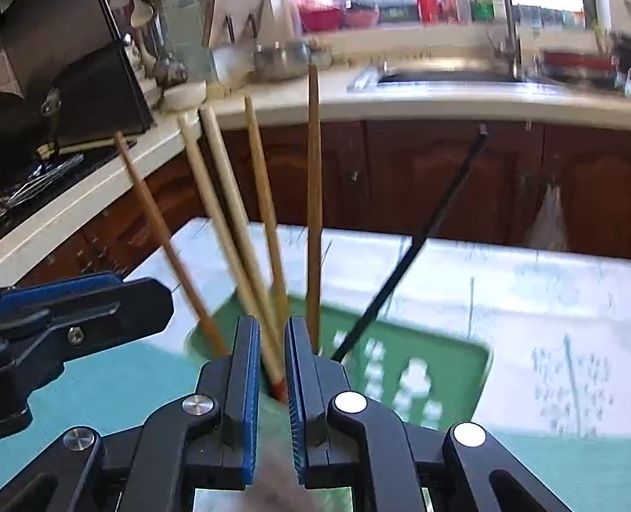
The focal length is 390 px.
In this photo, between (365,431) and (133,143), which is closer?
(365,431)

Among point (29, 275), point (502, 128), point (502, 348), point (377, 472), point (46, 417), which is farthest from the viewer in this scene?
point (502, 128)

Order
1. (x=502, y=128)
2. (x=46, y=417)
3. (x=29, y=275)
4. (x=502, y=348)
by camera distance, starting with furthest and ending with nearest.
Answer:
(x=502, y=128), (x=29, y=275), (x=502, y=348), (x=46, y=417)

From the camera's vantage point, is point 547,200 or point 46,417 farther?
point 547,200

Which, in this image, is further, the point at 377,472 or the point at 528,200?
the point at 528,200

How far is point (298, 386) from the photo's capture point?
0.10m

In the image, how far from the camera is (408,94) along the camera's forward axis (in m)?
0.85

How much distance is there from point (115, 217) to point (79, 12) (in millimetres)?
621

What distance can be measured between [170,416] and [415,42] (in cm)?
164.6

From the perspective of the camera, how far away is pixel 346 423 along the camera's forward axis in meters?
0.08

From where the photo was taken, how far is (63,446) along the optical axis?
62mm

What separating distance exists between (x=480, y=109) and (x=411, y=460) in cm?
89.9

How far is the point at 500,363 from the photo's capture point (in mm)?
345

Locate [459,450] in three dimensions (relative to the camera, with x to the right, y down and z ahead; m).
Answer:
(0.032, 0.041, 0.071)

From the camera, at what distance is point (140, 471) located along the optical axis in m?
0.06

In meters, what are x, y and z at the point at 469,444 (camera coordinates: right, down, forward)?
(0.034, 0.041, 0.072)

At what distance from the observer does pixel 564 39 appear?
3.824ft

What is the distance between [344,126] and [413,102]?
0.19m

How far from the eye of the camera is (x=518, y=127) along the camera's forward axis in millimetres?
794

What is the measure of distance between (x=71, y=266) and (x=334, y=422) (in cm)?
69.5

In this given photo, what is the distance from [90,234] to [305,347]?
0.70 metres

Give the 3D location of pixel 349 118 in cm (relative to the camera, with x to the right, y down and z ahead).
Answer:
(8.9, -33.4, 90.0)

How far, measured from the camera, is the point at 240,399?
0.285 feet
